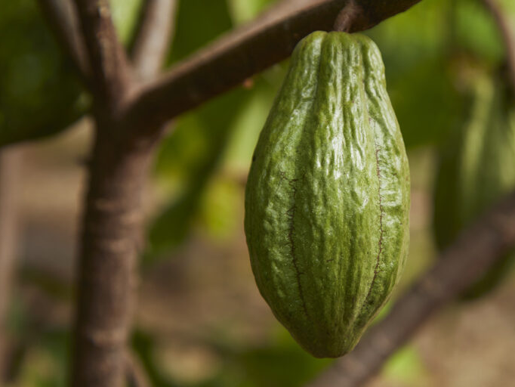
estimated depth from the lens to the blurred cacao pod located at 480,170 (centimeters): 93.3
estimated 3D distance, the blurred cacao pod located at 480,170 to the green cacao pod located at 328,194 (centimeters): 39.3
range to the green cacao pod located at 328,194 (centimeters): 55.4
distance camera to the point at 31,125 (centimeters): 71.0
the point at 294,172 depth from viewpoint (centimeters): 55.8
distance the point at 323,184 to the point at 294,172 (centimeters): 1.6
